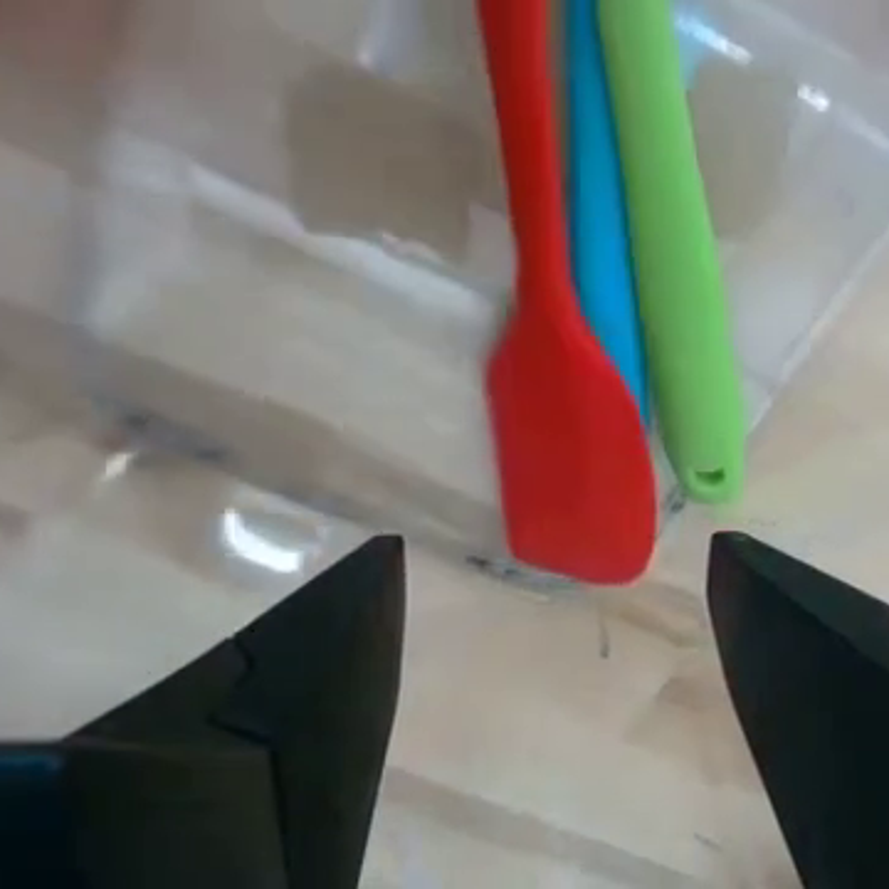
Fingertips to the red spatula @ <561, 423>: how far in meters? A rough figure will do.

approximately 0.07 m

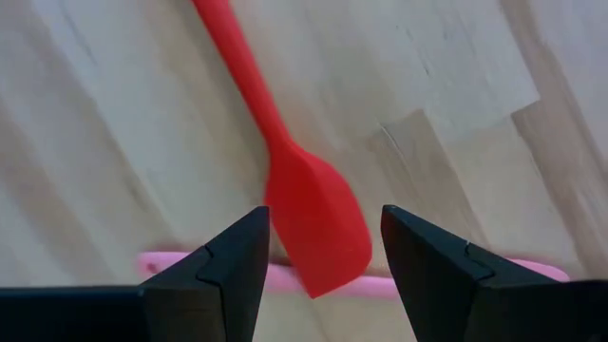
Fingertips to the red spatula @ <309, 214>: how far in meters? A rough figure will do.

approximately 0.03 m

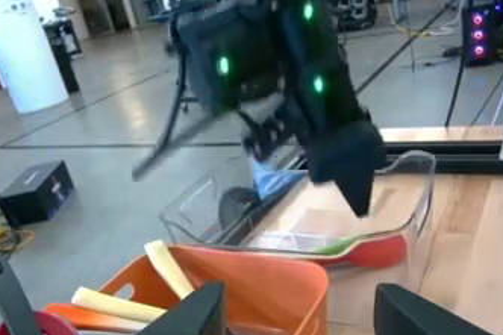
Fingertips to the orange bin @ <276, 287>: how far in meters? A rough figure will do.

approximately 0.33 m

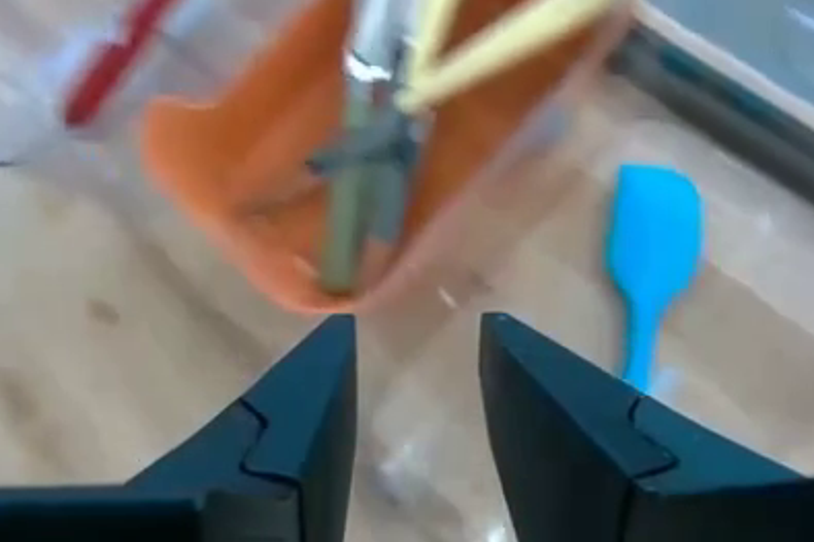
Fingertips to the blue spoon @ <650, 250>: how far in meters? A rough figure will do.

approximately 0.23 m

